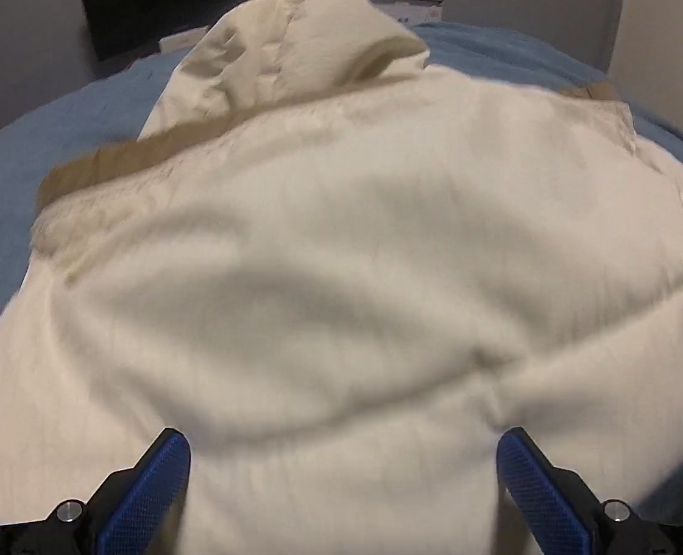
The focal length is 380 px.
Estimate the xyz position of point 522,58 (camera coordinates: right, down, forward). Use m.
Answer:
(0.319, -0.411, 0.542)

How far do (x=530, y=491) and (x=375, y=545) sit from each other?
0.155 ft

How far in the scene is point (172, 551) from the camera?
0.276ft

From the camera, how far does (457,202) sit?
122 millimetres

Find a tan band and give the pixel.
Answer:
(131,153)

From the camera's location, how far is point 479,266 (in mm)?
119

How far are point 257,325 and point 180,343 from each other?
0.095 feet

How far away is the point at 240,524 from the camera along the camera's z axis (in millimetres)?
92

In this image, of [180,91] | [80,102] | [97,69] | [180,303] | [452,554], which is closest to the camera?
[452,554]

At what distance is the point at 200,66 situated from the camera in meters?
0.27

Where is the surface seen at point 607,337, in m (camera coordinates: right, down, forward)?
(0.096, 0.019, 0.110)

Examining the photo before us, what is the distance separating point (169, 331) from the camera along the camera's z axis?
121mm

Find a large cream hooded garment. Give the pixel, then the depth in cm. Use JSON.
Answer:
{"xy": [344, 268], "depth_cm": 11.9}

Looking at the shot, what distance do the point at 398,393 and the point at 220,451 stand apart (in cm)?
6.0

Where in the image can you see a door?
[679, 38]

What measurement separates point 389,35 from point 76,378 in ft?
1.00

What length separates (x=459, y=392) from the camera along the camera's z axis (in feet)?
0.36

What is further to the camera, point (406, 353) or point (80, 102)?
point (80, 102)

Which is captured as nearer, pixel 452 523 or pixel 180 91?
pixel 452 523

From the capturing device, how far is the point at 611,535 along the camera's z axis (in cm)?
4.7
